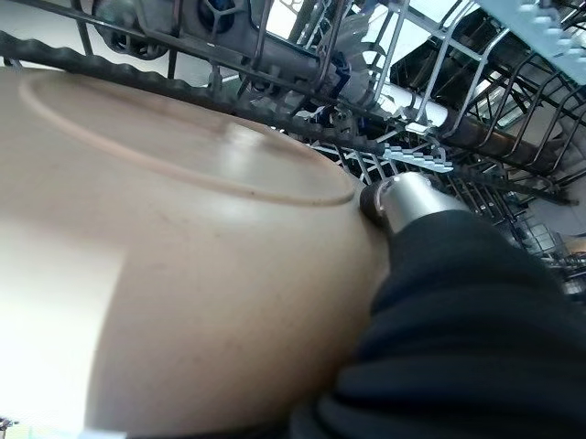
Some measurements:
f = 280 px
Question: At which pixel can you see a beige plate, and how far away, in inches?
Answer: (183, 273), 2.4 inches

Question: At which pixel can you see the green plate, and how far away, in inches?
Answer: No green plate in view

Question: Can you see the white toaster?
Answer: No

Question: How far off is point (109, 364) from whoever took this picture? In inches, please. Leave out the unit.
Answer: 2.1

